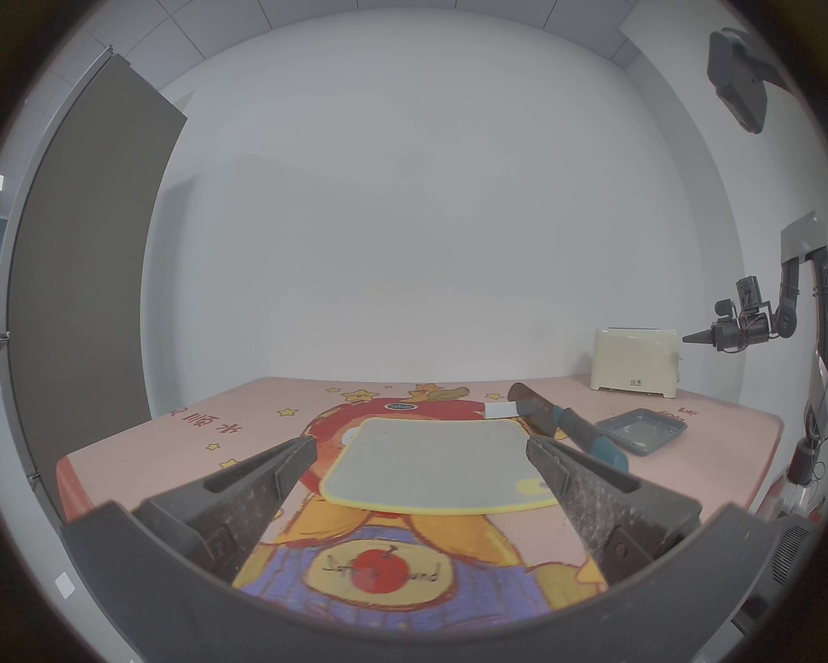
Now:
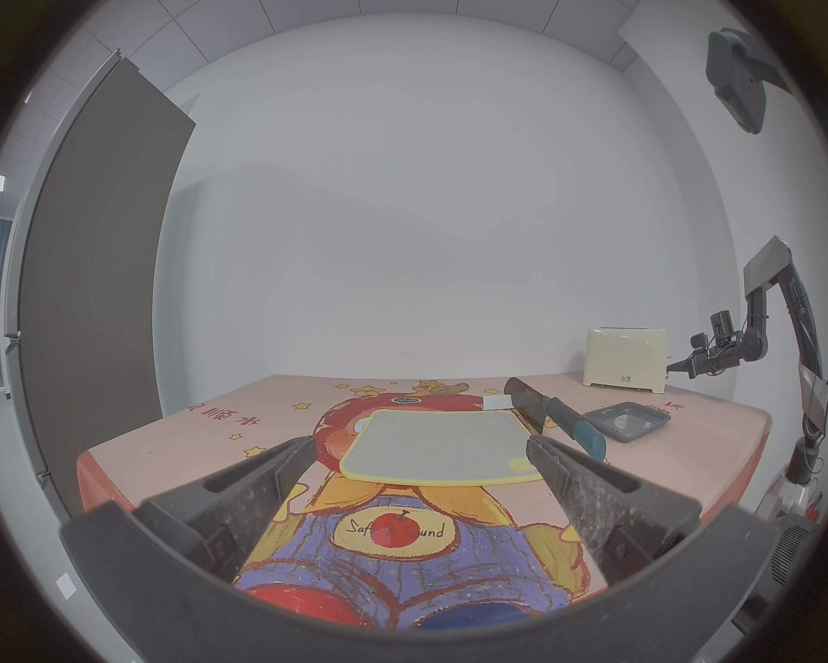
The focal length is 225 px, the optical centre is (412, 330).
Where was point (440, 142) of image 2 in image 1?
[439, 133]
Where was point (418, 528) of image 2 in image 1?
[408, 569]
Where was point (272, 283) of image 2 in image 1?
[262, 281]
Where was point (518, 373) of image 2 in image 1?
[522, 377]
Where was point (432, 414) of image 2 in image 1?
[429, 423]
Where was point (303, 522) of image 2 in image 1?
[274, 554]
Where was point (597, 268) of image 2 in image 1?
[602, 266]
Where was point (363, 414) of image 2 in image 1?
[352, 423]
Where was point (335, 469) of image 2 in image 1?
[315, 490]
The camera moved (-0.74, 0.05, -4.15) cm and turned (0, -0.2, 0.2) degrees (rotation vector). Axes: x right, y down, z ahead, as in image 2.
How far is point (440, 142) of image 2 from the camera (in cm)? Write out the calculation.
Same point in image 1: (439, 133)
Lens distortion: too large to triangulate
Depth ≈ 63.6 cm
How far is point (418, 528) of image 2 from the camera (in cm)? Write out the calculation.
Same point in image 1: (408, 569)
Lens distortion: too large to triangulate
Depth ≈ 15.1 cm
